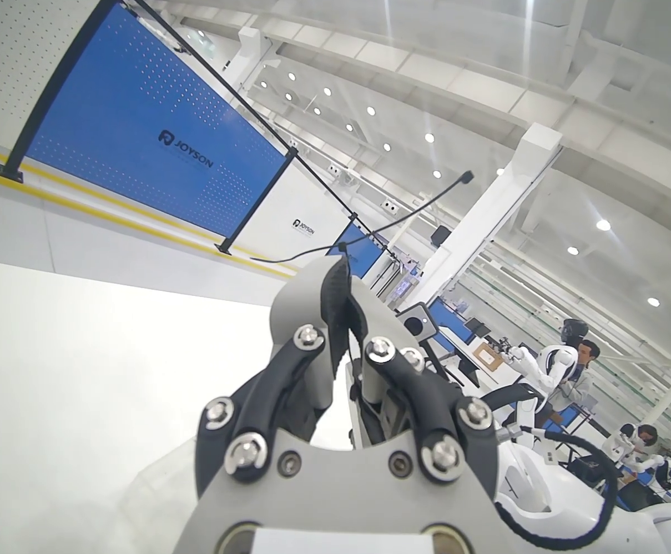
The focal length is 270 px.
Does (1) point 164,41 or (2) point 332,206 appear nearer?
(1) point 164,41

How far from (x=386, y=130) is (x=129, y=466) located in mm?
6268

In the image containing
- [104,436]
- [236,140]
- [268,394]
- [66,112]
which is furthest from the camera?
[236,140]

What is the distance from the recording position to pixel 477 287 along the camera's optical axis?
5876 mm

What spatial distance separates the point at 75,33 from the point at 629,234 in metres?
6.349

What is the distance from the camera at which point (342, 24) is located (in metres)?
4.676

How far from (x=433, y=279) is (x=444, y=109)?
3.318 meters

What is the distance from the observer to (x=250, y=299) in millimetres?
2193

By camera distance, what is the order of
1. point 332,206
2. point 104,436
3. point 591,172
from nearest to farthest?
point 104,436 < point 332,206 < point 591,172

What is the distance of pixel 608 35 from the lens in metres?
2.676

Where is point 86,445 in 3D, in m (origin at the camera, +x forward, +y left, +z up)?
(0.212, 0.211, -0.142)

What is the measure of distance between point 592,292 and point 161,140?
262.81 inches

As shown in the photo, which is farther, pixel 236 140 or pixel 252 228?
pixel 252 228

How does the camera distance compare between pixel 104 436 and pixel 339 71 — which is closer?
pixel 104 436

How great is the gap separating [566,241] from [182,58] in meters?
6.159

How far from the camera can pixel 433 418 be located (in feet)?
0.219

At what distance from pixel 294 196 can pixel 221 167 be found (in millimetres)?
820

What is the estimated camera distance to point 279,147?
241.1 cm

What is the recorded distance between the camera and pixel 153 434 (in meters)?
0.258

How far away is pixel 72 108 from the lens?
4.290ft

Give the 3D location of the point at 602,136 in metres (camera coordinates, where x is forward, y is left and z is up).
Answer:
(3.184, -3.603, 1.905)

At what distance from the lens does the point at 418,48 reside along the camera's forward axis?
448.7 cm

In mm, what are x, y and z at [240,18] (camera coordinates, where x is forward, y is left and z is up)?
(5138, 1956, 5268)
